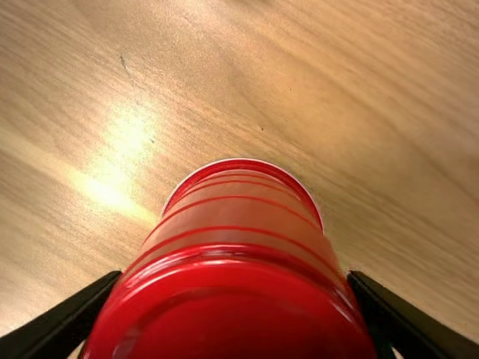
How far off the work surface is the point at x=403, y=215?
It's 0.0 cm up.
